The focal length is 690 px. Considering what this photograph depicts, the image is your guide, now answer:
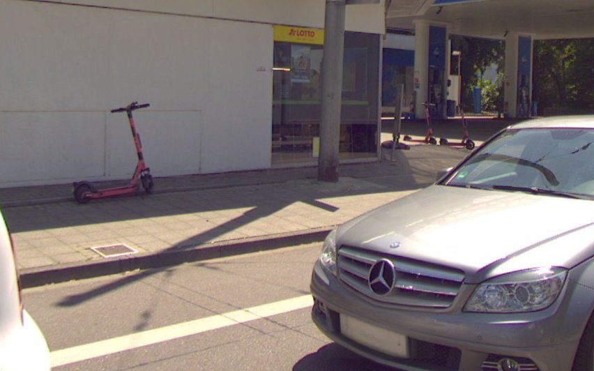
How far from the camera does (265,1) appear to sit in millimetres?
11322

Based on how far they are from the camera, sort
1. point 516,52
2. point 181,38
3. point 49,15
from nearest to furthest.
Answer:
1. point 49,15
2. point 181,38
3. point 516,52

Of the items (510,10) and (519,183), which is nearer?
(519,183)

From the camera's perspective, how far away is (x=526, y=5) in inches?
1051

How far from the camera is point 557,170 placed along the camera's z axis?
5.29 meters

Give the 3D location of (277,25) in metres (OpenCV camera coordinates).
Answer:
(-0.33, -2.61, 11.58)

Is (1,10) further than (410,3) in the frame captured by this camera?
No

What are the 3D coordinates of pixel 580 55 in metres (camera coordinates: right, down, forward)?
(19.71, -8.65, 47.55)

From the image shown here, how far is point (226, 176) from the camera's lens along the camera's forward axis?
1082 cm

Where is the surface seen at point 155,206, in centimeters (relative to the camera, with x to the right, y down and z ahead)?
(-176, 24, 867)

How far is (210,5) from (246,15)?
710 millimetres

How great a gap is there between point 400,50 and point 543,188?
35.0 metres

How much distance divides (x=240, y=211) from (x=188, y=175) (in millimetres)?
2352

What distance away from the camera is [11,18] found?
8.80m

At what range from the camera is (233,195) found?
9.52m

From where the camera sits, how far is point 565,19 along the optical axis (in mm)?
31439

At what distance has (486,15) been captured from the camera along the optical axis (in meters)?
30.8

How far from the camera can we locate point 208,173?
11.0 metres

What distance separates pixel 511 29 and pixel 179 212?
32395 mm

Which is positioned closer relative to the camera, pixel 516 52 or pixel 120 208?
pixel 120 208

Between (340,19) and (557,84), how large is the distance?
52.3 meters

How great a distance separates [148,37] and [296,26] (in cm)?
289

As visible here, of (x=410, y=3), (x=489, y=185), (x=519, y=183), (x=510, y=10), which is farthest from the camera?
(x=510, y=10)
